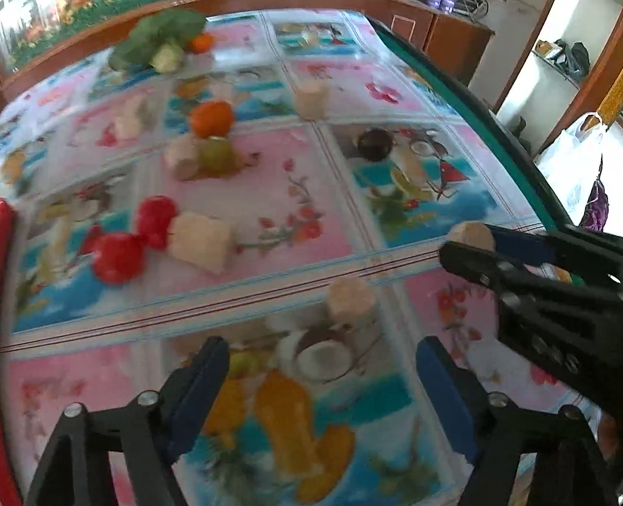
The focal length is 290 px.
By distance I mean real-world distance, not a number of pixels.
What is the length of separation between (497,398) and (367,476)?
0.281 ft

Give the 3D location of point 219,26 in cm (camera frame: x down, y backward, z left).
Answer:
(-36.5, -33.9, 15.0)

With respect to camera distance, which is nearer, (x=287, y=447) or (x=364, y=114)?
(x=287, y=447)

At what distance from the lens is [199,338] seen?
14.0 centimetres

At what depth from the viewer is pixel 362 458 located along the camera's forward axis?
0.375ft

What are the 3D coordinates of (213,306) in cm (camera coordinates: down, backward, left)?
(2.9, -15.0, 5.4)

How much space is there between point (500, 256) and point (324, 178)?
130mm

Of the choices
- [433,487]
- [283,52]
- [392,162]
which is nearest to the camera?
[433,487]

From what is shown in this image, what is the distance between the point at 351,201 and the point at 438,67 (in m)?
0.315

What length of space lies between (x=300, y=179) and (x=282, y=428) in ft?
0.519

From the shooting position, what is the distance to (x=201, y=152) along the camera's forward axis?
180 mm

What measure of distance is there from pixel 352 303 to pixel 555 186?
3.504 feet

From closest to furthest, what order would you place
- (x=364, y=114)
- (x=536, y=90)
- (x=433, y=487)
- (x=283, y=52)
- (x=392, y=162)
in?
(x=433, y=487) → (x=392, y=162) → (x=364, y=114) → (x=283, y=52) → (x=536, y=90)

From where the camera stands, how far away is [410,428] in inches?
4.84

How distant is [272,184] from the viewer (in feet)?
0.637

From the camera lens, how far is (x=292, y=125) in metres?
0.229

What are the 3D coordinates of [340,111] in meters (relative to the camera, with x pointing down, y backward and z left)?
(-0.134, -0.247, -0.026)

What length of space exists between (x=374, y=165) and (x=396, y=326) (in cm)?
12.5

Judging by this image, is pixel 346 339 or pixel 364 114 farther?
pixel 364 114

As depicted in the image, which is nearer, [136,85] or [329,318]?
[329,318]

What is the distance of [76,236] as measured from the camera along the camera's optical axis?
0.161 metres

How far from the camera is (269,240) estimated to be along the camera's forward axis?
0.173 m

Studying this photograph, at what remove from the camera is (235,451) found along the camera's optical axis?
0.370 ft
